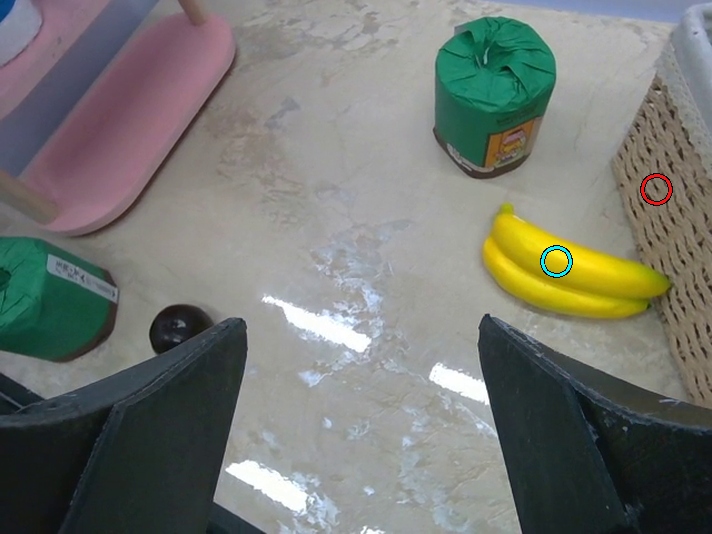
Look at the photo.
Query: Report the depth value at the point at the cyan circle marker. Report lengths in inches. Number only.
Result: 15.0
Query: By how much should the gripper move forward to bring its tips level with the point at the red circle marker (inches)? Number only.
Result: 8.7
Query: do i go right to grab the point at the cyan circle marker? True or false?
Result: true
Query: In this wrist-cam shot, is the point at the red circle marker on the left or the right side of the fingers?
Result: right
